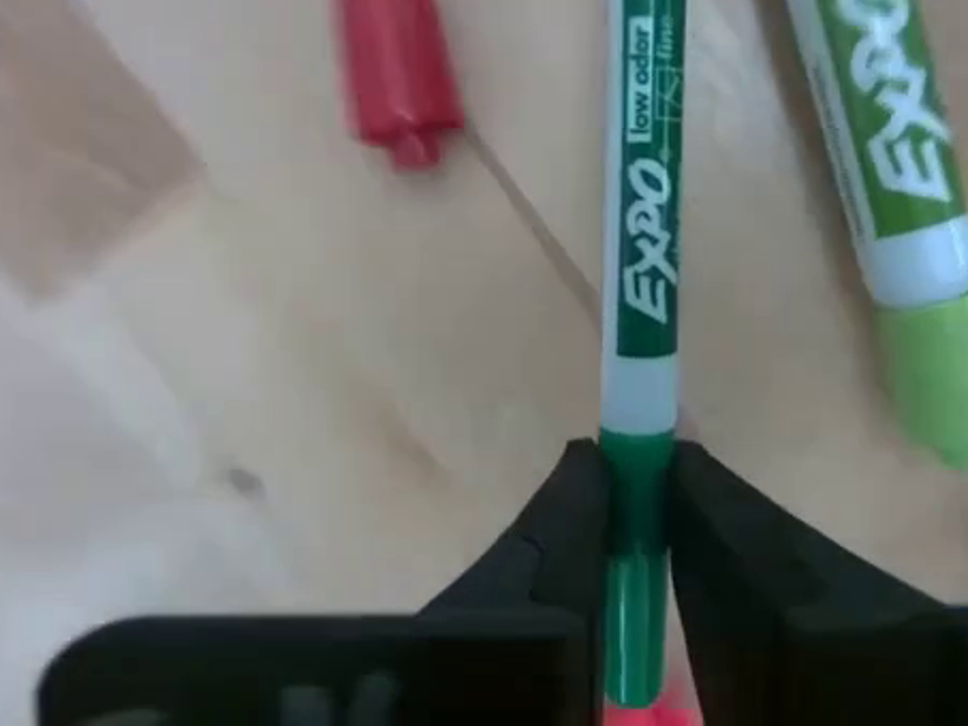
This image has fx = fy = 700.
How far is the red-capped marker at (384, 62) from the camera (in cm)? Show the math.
True size ≈ 1.6 cm
Edge pixels: (343, 68), (447, 54)
Size in the image = √((447 - 343)² + (68 - 54)²) = 105 px
Distance = focal length · true size / size in the image = 700 · 1.6 / 105 = 10.7 cm
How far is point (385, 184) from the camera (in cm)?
12.0
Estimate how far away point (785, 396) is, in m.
0.12
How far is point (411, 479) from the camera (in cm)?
12.9
